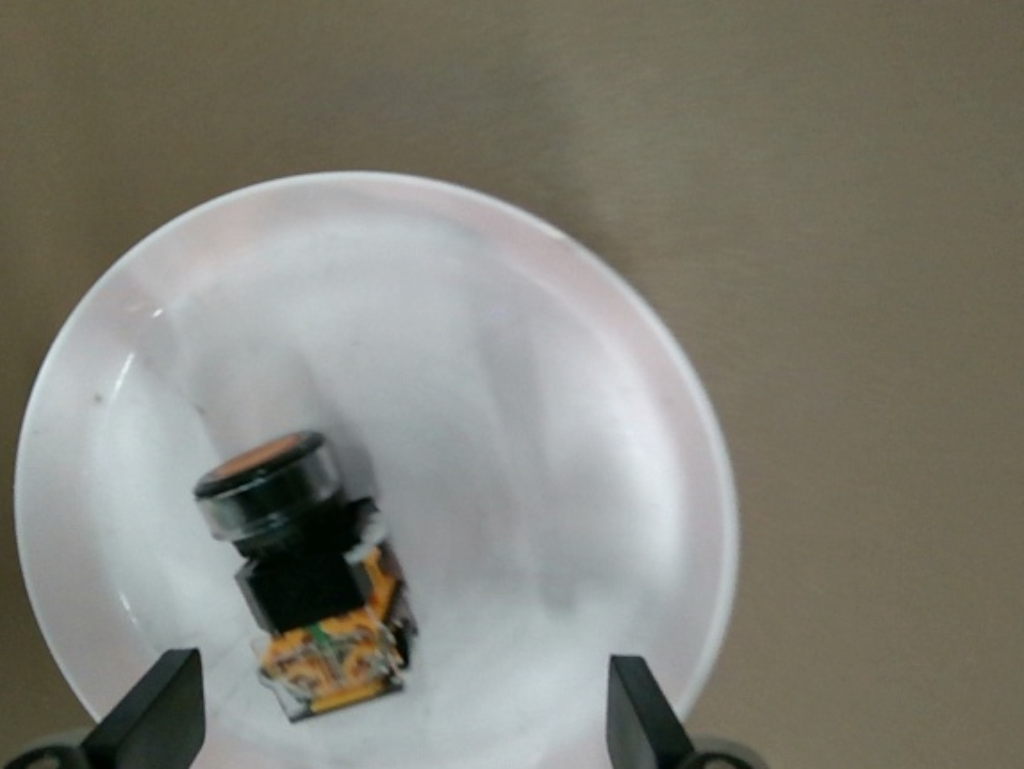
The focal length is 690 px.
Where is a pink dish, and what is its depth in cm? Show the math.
Position in the image: (632, 436)
Edge pixels: (16, 508), (735, 508)
Apparent size = 735 - 16 = 719 px
Physical size ~ 18.4 cm
Depth = focal length * physical size / apparent size = 690 * 18.4 / 719 = 17.7 cm
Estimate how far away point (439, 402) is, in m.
0.181
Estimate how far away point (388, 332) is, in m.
0.178
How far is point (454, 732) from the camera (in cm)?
20.0
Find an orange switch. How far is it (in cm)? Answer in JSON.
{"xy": [302, 568], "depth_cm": 16.4}
